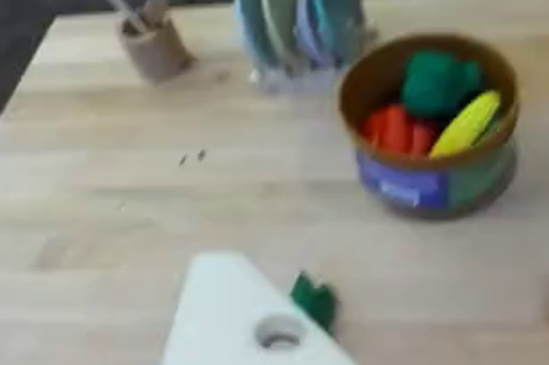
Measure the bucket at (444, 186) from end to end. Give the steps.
Physical span ≈ 14.9 cm
Edges: (429, 36), (429, 216)
Span in pixels = 216 − 36 = 180 px
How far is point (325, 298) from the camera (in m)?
0.494
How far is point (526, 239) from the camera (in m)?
0.513
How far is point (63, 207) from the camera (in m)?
0.611
